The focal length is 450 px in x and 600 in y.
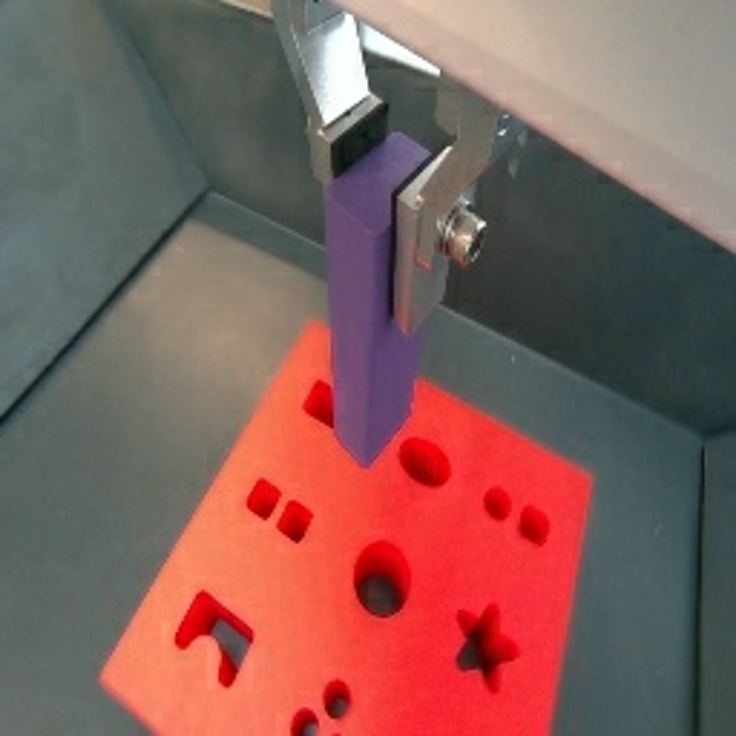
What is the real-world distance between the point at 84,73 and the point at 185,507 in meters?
0.337

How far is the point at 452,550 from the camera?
28.4 cm

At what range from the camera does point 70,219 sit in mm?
413

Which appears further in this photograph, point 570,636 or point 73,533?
point 73,533

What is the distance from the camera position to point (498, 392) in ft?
1.316

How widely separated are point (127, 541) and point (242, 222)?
0.903ft

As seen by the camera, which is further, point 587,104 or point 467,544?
point 467,544

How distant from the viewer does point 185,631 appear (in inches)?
10.41

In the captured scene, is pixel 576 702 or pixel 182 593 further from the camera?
pixel 576 702

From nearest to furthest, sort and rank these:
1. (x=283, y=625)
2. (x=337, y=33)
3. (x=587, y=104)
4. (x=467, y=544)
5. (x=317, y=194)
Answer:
1. (x=587, y=104)
2. (x=337, y=33)
3. (x=283, y=625)
4. (x=467, y=544)
5. (x=317, y=194)

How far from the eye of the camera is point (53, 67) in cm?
41.2

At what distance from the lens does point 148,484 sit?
35.0cm

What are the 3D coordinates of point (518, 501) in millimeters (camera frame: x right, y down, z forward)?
(107, 68, 300)

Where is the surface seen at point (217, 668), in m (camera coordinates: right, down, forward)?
(-0.080, 0.126, 0.249)

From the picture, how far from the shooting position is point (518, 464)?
31.4 cm

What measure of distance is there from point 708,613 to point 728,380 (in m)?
0.141

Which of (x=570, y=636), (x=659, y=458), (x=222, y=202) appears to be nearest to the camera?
(x=570, y=636)

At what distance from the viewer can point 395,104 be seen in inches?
15.14

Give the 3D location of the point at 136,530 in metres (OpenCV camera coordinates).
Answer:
(-0.167, 0.091, 0.333)

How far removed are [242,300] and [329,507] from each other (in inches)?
8.31

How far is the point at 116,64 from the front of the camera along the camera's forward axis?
0.455 meters

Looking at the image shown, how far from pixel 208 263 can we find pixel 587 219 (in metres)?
0.355

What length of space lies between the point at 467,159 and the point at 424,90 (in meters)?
0.301
